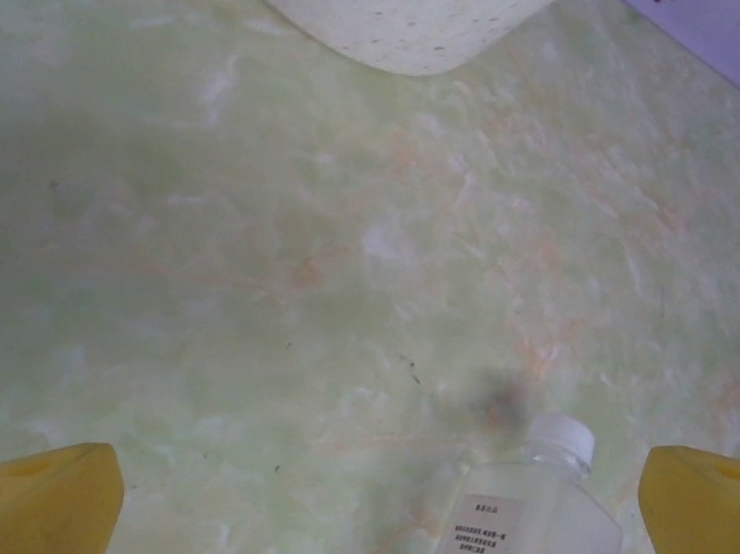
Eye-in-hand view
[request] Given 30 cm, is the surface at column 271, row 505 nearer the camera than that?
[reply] yep
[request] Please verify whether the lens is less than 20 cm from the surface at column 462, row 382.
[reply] nope
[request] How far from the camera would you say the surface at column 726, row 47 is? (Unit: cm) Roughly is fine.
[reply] 61
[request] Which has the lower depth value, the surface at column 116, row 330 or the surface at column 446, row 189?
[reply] surface at column 116, row 330
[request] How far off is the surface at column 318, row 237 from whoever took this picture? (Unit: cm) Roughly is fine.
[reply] 24
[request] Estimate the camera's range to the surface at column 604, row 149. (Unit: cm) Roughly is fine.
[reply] 40
